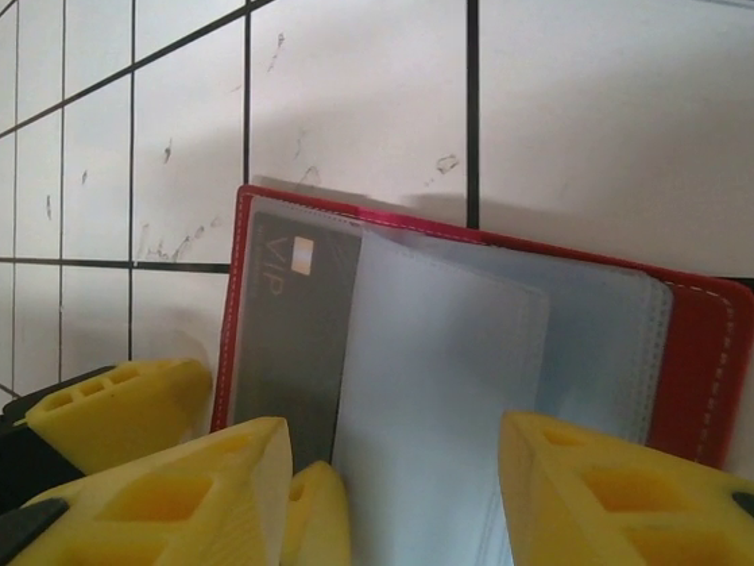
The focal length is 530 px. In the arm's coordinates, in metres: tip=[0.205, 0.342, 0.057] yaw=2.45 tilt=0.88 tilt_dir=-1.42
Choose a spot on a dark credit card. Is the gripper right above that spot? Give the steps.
Dark credit card: at (302, 265)
Where the gripper would land: (498, 409)
Offset right in the image ~ -0.067 m
Offset up in the image ~ 0.035 m
Image right, in the arm's axes = (cos(yaw), sin(yaw)) = (cos(2.45), sin(2.45)) = (-0.770, 0.638)
Image up, in the arm's axes = (-sin(yaw), cos(yaw)) = (-0.638, -0.770)
Move = offset right * image right + offset up * image up = -0.067 * (-0.770, 0.638) + 0.035 * (-0.638, -0.770) = (0.029, -0.070) m
New position = tip + move = (0.205, 0.342) + (0.029, -0.070) = (0.234, 0.272) m
Length of the move = sqrt(0.029**2 + (-0.070)**2) = 0.076 m
Lined up (within 0.02 m)? 0.076 >= 0.02, so no
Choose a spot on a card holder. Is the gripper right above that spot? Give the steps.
Card holder: at (445, 337)
Where the gripper would land: (498, 409)
Offset right in the image ~ -0.012 m
Offset up in the image ~ 0.016 m
Image right, in the arm's axes = (cos(yaw), sin(yaw)) = (cos(2.45), sin(2.45)) = (-0.770, 0.638)
Image up, in the arm's axes = (-sin(yaw), cos(yaw)) = (-0.638, -0.770)
Move = offset right * image right + offset up * image up = -0.012 * (-0.770, 0.638) + 0.016 * (-0.638, -0.770) = (-0.001, -0.020) m
New position = tip + move = (0.205, 0.342) + (-0.001, -0.020) = (0.204, 0.322) m
Length of the move = sqrt((-0.001)**2 + (-0.020)**2) = 0.02002 m
Lined up (within 0.02 m)? 0.02002 >= 0.02, so no
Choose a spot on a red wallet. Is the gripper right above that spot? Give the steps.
Red wallet: at (715, 312)
Where the gripper would land: (498, 409)
Offset right in the image ~ 0.042 m
Offset up in the image ~ 0.022 m
Image right, in the arm's axes = (cos(yaw), sin(yaw)) = (cos(2.45), sin(2.45)) = (-0.770, 0.638)
Image up, in the arm's axes = (-sin(yaw), cos(yaw)) = (-0.638, -0.770)
Move = offset right * image right + offset up * image up = 0.042 * (-0.770, 0.638) + 0.022 * (-0.638, -0.770) = (-0.046, 0.010) m
New position = tip + move = (0.205, 0.342) + (-0.046, 0.010) = (0.159, 0.352) m
Length of the move = sqrt((-0.046)**2 + 0.010**2) = 0.047 m
Lined up (within 0.02 m)? 0.047 >= 0.02, so no
